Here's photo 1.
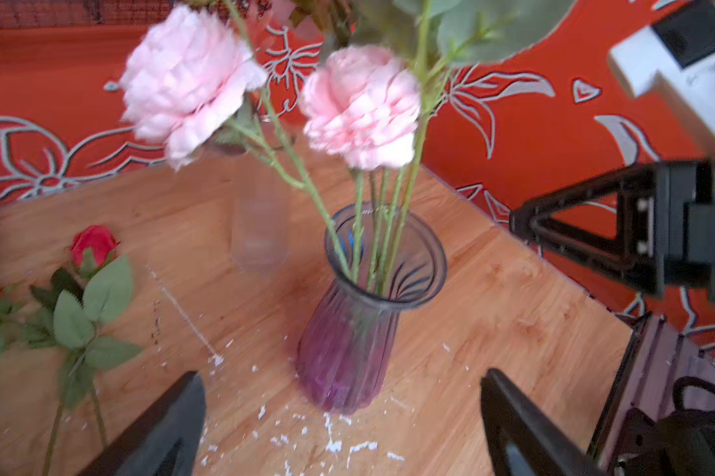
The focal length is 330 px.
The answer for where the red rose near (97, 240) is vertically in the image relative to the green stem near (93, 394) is up.
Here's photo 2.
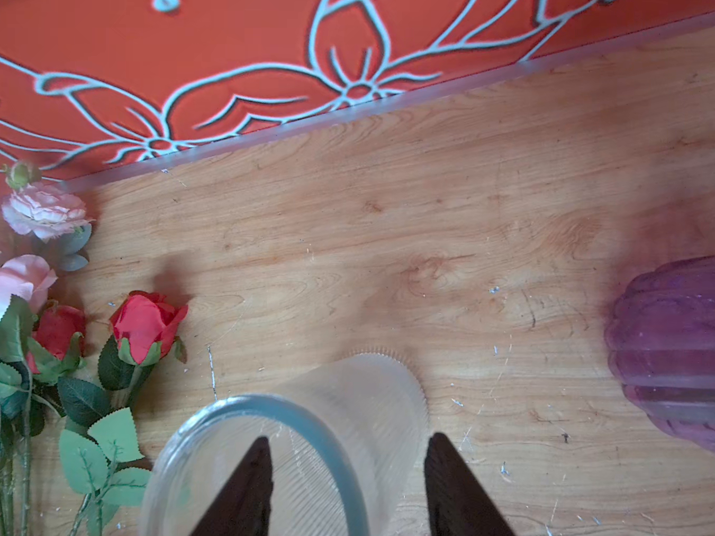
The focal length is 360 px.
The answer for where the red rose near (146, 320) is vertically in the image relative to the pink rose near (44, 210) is down.
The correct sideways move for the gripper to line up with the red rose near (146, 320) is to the left.
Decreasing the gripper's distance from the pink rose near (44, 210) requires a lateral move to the left.
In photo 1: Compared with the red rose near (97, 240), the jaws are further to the right in the image.
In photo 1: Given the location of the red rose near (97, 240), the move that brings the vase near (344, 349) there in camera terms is 31.4 cm left, 8.4 cm up and 10.7 cm forward.
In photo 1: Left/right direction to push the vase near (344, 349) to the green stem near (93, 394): left.
